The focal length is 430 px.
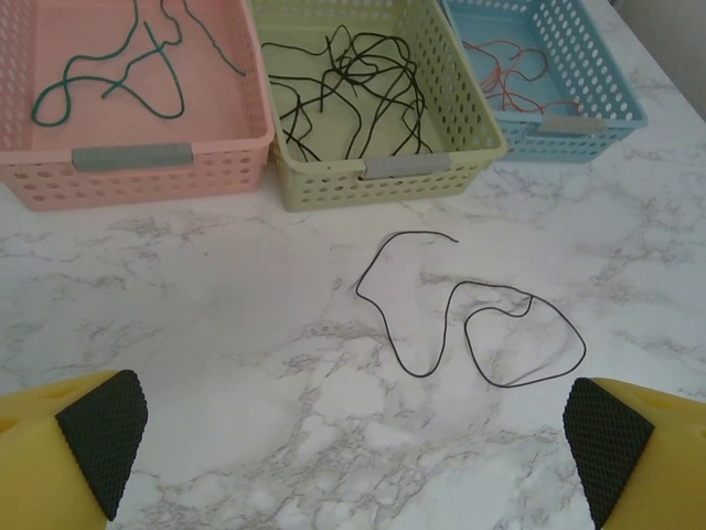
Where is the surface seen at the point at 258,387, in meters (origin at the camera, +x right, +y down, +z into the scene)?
(-0.073, 0.096, 0.337)

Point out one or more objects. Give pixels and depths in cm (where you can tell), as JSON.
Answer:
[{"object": "yellow-green basket", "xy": [375, 181], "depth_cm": 38.9}, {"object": "blue basket", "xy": [563, 138], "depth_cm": 47.4}, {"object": "red cable", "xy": [503, 91]}, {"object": "pink basket", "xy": [132, 181], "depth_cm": 34.3}, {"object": "green cable", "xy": [168, 115]}]

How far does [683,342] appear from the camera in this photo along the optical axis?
0.45 meters

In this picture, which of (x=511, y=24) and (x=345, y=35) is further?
(x=511, y=24)

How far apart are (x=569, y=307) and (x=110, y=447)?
446mm

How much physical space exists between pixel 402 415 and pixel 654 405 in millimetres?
293

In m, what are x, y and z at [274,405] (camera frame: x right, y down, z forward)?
(-0.060, 0.110, 0.333)

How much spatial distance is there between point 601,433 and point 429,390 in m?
0.29

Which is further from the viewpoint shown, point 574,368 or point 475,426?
point 574,368

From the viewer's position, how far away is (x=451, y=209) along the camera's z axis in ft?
1.51

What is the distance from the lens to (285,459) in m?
0.32

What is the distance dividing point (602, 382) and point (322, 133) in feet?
1.37

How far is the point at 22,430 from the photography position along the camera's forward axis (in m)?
0.07

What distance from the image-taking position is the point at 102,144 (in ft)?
1.30

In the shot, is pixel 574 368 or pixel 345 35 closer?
pixel 574 368

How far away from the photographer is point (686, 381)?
1.410 feet

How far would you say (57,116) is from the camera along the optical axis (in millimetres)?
398

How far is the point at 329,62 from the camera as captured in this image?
51.1cm
